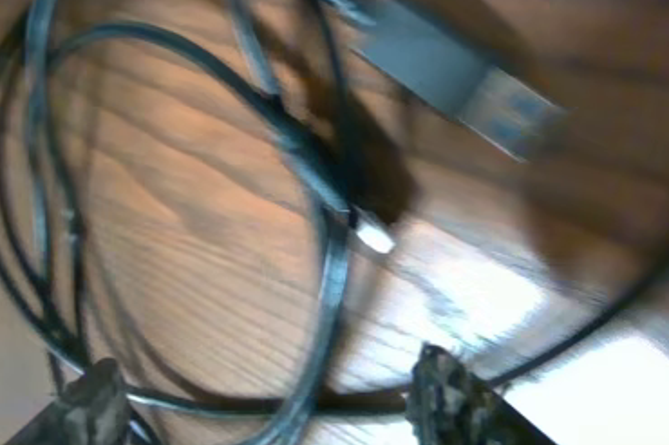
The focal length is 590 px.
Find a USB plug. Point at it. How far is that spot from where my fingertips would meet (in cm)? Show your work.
Where the fingertips would meet: at (253, 413), depth ≈ 9.5 cm
USB plug: at (411, 47), depth ≈ 11.7 cm
Forward = object depth − fingertip depth = 11.7 − 9.5 = 2.2 cm
Right of the fingertips ≈ 3.1 cm
Down from the fingertips ≈ -6.5 cm
Straight-line distance = √(forward² + right² + down²) = √(2.2² + 3.1² + (-6.5)²) = 7.5 cm
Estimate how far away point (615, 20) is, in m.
0.101
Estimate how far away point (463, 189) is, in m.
0.122
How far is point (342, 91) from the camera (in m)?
0.139
